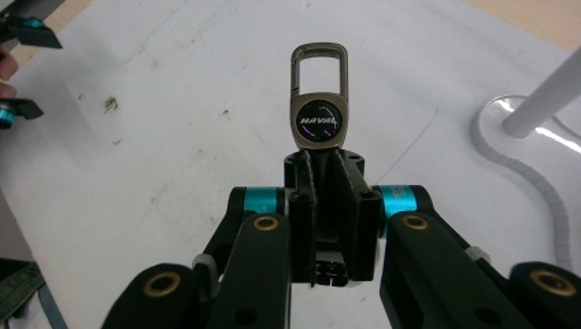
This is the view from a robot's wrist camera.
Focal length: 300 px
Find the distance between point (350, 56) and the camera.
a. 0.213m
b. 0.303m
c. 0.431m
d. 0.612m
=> b
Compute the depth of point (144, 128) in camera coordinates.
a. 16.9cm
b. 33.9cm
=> b
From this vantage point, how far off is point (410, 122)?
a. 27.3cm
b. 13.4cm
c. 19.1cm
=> a
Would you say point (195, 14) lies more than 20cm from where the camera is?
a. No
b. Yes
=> b
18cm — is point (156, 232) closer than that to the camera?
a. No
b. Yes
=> a
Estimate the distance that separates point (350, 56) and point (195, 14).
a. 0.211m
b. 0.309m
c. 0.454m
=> a
